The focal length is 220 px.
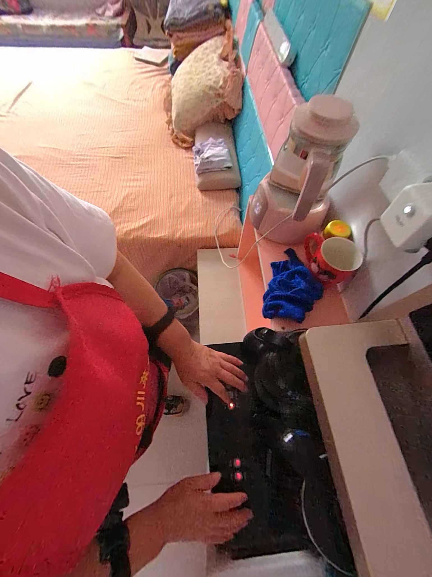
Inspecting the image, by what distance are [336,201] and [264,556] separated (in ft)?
2.20

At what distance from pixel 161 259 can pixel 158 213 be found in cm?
21.0

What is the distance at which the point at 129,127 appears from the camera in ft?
4.27

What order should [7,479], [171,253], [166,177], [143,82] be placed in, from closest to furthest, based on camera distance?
[7,479] → [171,253] → [166,177] → [143,82]

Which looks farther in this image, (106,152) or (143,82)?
(143,82)

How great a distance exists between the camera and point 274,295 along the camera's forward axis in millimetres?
465

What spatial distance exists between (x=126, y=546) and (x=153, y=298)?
345mm

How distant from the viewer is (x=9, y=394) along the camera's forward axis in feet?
0.45

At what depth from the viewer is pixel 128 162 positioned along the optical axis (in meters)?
1.14

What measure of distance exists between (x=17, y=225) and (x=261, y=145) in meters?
0.88

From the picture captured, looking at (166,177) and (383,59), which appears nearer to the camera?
(383,59)

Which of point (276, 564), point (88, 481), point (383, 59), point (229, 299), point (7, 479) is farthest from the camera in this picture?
point (229, 299)

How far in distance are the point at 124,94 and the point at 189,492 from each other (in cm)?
220.9

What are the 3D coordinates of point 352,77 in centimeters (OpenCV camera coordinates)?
(33.5, -51.7, 53.3)

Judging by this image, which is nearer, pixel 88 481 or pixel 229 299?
pixel 88 481

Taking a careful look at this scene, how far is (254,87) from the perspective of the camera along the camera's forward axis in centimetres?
96.7

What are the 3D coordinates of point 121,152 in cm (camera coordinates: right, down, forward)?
(-50.6, -73.0, 116.7)

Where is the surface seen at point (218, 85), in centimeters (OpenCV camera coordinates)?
(1.2, -100.5, 107.8)

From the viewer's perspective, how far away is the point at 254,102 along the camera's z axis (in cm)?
95.0

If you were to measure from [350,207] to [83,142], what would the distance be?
1434 mm

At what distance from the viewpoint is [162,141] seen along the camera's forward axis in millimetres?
1279

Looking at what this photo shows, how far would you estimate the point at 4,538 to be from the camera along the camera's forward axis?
0.14 metres

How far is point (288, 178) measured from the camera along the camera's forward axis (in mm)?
537
